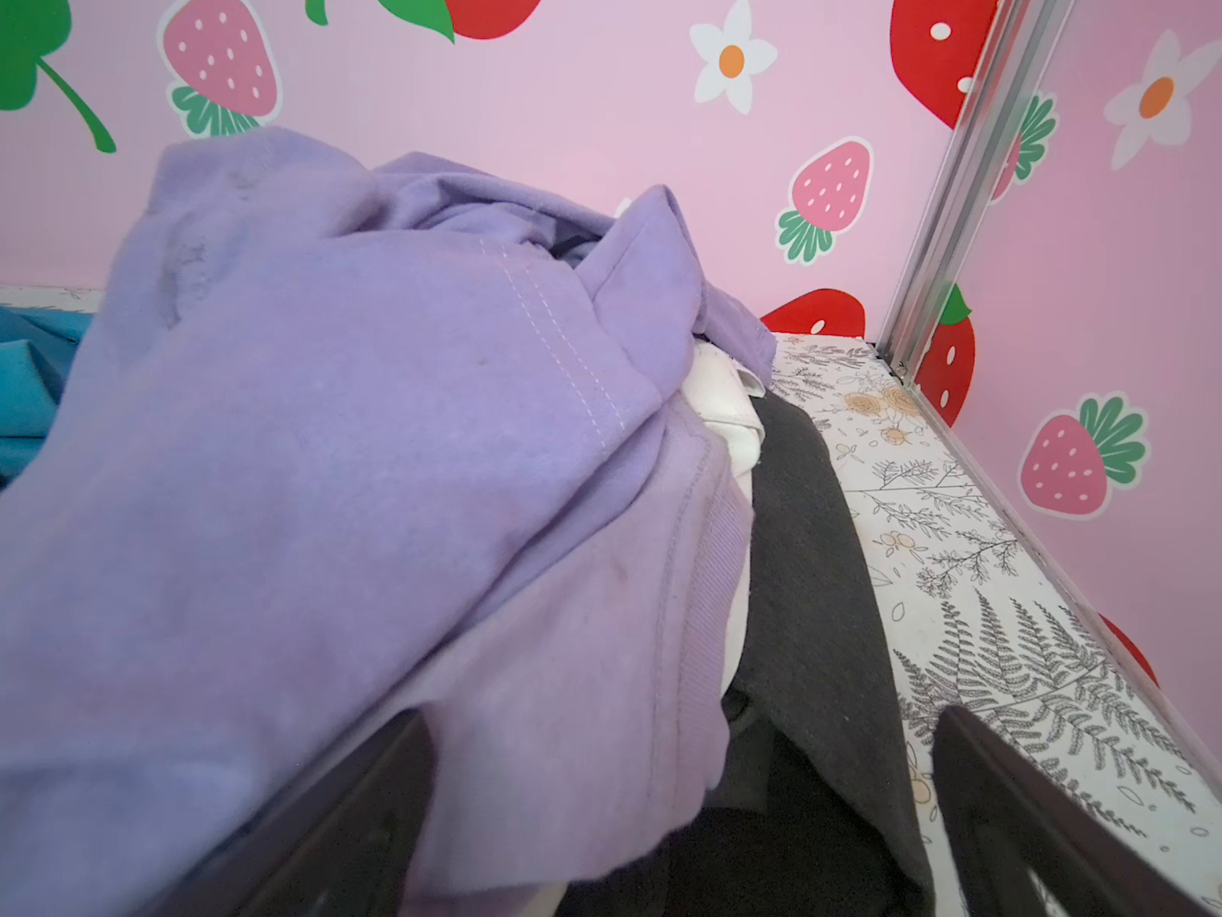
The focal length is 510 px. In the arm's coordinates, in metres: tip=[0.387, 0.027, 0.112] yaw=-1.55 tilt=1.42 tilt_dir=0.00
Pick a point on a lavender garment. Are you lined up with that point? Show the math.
Lavender garment: pixel (362, 425)
Going straight down, the gripper lands at: (666, 785)
Error right in the picture ≈ -0.071 m
Error up in the picture ≈ 0.046 m
Picture right, in the arm's axes = (cos(yaw), sin(yaw)) = (cos(-1.55), sin(-1.55)) = (0.021, -1.000)
Picture up, in the arm's axes = (-sin(yaw), cos(yaw)) = (1.000, 0.021)
Move = error right × picture right + error up × picture up = -0.071 × (0.021, -1.000) + 0.046 × (1.000, 0.021) = (0.045, 0.072) m
Goal = tip + move = (0.387, 0.027) + (0.045, 0.072) = (0.432, 0.099) m
Distance to move = √(0.045² + 0.072²) = 0.085 m
Lined up (within 0.02 m)? 0.085 ≥ 0.02, so no
